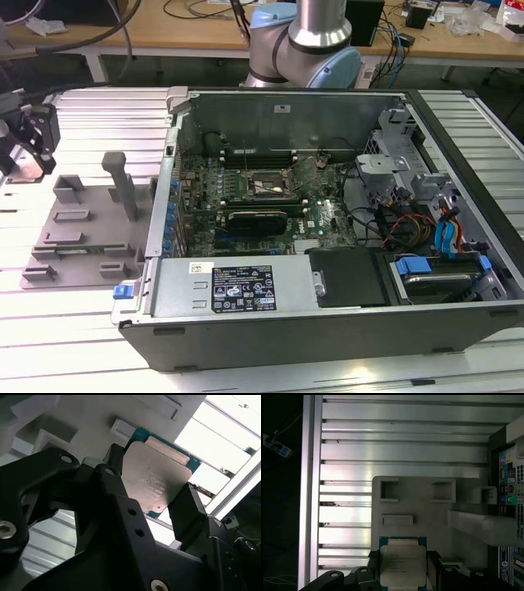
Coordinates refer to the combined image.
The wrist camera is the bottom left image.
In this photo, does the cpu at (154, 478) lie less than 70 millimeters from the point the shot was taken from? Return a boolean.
false
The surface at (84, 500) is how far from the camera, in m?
0.106 meters
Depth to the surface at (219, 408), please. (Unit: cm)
27.0 centimeters
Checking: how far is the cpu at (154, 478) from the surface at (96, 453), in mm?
171 millimeters
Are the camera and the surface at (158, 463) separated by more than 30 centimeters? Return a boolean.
false
